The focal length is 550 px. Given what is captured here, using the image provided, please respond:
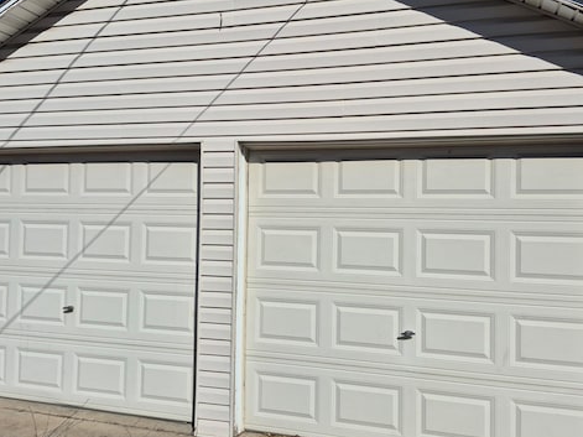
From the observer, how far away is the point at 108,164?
17.7ft

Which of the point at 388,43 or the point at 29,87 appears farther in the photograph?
the point at 29,87

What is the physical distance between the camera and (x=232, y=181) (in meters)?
4.82

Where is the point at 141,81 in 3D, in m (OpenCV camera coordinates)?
(-1.39, -1.27, 5.13)

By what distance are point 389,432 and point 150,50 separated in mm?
3964

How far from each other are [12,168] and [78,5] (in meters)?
1.80

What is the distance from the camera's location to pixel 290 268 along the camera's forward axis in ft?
15.8

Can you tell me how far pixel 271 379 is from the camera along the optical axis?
15.8ft

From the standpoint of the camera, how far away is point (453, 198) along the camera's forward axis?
4404mm

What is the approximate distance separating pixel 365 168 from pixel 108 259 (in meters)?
2.62

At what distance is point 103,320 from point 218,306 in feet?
4.32

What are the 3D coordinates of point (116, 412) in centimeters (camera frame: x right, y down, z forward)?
(-165, 184, 525)

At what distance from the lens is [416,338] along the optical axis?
4.45m

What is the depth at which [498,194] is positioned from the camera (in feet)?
14.1

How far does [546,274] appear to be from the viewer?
13.7 ft

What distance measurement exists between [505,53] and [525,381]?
98.1 inches

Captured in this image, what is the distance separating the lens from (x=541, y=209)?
4.19 metres

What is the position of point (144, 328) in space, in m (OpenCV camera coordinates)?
(-1.38, 1.03, 5.21)

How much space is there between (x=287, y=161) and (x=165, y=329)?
6.32 feet

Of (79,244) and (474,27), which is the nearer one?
(474,27)
